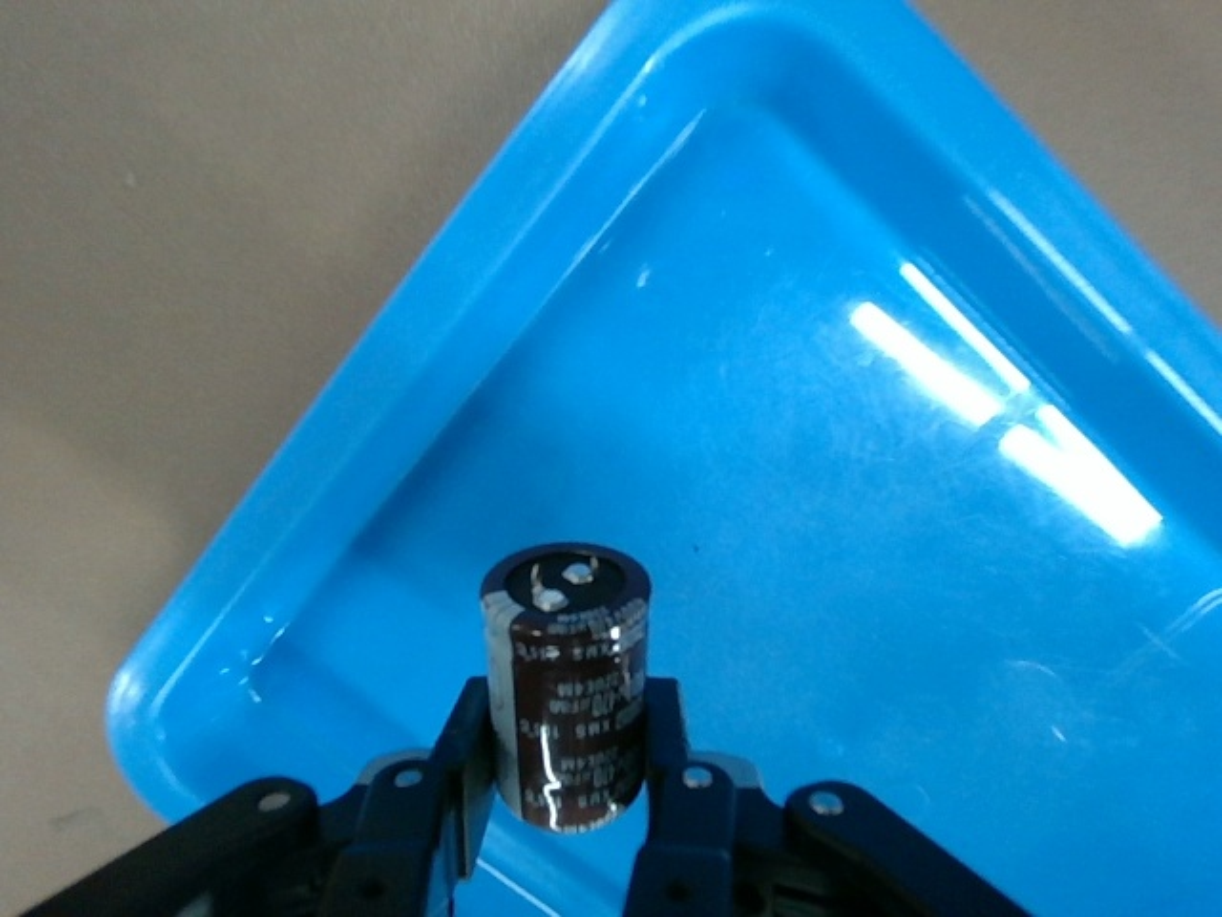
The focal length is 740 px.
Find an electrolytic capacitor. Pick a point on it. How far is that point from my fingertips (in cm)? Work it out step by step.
Where the fingertips would meet: pixel (570, 746), depth ≈ 16.4 cm
Electrolytic capacitor: pixel (562, 688), depth ≈ 12.5 cm
Forward = object depth − fingertip depth = 12.5 − 16.4 = -3.9 cm
Right of the fingertips ≈ 0.1 cm
Down from the fingertips ≈ -2.5 cm
Straight-line distance = √(forward² + right² + down²) = √((-3.9)² + 0.1² + (-2.5)²) = 4.6 cm
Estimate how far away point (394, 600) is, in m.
0.204
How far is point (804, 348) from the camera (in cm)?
17.5
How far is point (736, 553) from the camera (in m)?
0.193
